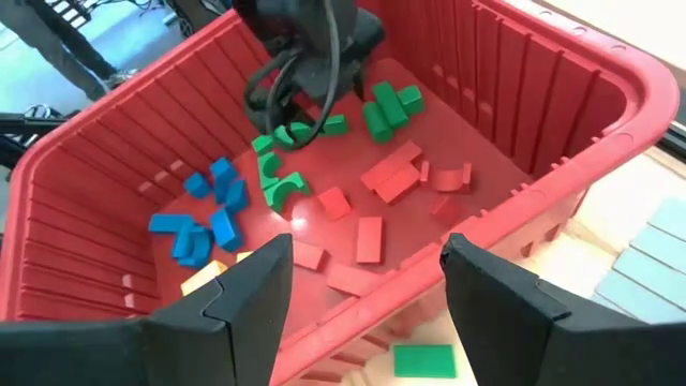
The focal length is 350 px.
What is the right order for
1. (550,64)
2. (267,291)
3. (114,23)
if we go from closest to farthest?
1. (267,291)
2. (550,64)
3. (114,23)

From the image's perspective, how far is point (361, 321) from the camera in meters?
0.23

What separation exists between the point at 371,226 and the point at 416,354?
0.16m

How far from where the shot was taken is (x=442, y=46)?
434mm

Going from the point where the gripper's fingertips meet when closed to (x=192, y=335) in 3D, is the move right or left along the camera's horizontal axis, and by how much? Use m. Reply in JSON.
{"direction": "left", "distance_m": 0.031}

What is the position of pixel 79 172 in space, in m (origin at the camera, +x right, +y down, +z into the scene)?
(-0.362, -0.028, 0.481)

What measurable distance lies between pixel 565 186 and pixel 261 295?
21.6cm

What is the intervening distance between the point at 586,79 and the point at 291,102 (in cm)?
28.4

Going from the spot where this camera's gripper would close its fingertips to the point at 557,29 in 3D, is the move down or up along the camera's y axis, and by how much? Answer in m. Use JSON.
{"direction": "up", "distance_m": 0.150}

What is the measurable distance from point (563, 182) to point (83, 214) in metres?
0.56

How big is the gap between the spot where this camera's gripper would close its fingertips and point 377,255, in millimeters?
324

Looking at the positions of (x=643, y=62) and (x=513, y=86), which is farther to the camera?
(x=513, y=86)

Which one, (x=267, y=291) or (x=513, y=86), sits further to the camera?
(x=513, y=86)

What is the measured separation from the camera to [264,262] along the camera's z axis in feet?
0.27

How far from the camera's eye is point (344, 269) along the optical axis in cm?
43.3

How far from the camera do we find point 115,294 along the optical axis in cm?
45.1

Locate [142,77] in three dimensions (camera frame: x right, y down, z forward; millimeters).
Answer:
(-262, -151, 457)

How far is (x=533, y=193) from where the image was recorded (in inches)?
8.79

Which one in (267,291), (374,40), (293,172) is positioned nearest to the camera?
(267,291)

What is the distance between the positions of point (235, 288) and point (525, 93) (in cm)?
36.7

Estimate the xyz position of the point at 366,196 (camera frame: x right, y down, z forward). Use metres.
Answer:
(0.035, 0.006, 0.488)

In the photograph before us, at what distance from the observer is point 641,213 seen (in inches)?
14.60

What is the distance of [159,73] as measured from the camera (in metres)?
0.46

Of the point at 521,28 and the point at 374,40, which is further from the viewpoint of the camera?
the point at 374,40

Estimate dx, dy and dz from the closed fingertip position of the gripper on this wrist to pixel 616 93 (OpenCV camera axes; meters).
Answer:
(0.186, -0.088, 0.136)

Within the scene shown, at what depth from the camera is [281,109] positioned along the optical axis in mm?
399

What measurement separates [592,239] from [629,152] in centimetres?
20.1
